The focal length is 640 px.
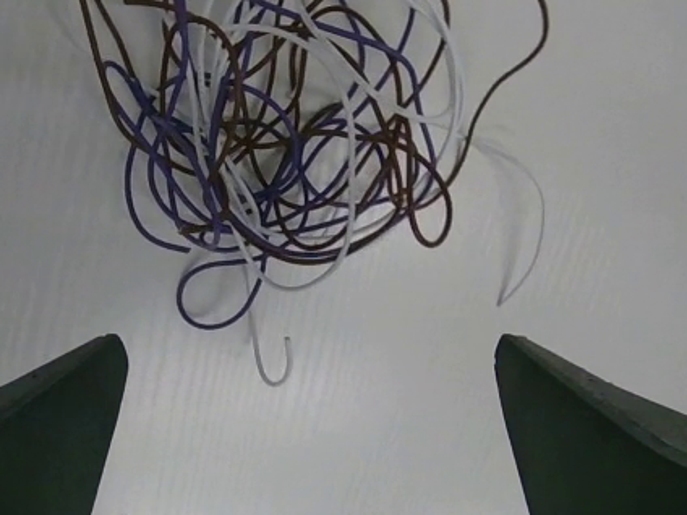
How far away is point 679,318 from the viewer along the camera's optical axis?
310 mm

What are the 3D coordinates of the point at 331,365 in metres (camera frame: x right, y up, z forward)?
(-0.007, -0.043, 0.251)

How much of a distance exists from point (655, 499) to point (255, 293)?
167 mm

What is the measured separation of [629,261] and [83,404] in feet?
0.818

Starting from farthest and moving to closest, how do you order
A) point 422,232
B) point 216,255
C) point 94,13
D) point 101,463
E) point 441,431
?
point 441,431 → point 422,232 → point 216,255 → point 94,13 → point 101,463

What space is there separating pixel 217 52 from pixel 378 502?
0.640ft

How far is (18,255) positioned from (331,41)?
0.420 feet

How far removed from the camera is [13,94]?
0.192 meters

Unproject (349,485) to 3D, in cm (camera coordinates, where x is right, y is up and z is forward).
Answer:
(0.1, -9.7, 26.6)

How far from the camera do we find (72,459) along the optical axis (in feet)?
0.370

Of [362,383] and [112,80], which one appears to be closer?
[112,80]

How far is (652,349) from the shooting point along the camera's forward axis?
308mm

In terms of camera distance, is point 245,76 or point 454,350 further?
point 454,350

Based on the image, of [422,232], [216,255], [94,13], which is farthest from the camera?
[422,232]

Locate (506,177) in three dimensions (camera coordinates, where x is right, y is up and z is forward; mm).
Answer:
(64, 32, 260)

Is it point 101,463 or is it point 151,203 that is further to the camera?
point 151,203

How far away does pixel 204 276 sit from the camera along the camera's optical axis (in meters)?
0.225

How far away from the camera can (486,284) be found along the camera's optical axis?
26.8 cm

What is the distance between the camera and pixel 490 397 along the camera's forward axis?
0.923 ft

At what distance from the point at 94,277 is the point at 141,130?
0.053 metres

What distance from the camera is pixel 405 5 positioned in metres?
0.231

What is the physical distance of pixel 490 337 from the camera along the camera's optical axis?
0.899 feet

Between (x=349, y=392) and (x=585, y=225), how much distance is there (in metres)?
0.125
